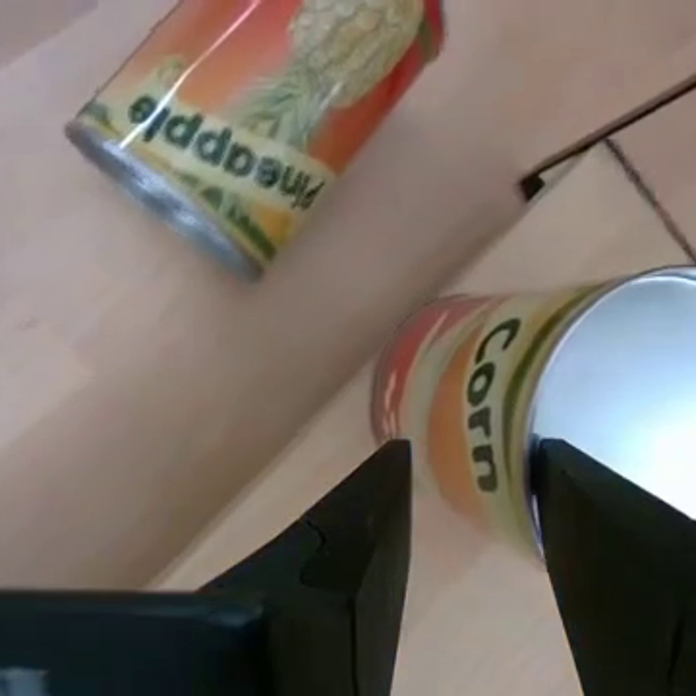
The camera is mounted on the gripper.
fingertip approach distance the pineapple can located at (234, 116) ... 2.8 in
delta to the silver lid located at (675, 387) (gripper frame) ... right: 1.6 in, up: 0.3 in, forward: 0.6 in
gripper aim correction toward the pineapple can located at (234, 116) ... left: 2.2 in, up: 2.3 in
